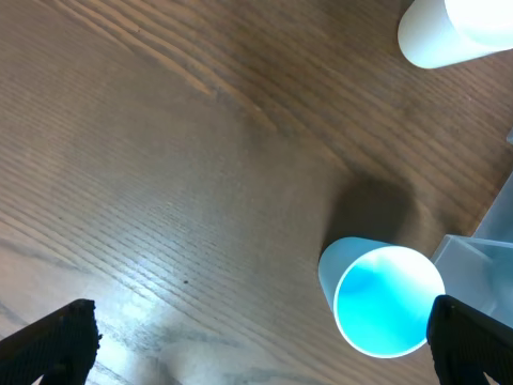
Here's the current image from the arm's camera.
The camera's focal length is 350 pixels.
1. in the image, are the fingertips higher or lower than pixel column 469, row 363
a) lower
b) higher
b) higher
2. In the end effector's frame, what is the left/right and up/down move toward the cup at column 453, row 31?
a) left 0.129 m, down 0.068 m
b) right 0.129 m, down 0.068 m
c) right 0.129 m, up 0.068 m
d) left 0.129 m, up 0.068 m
c) right 0.129 m, up 0.068 m
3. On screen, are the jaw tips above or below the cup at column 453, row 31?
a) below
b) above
a) below
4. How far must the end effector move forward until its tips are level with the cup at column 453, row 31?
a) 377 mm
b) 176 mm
b) 176 mm
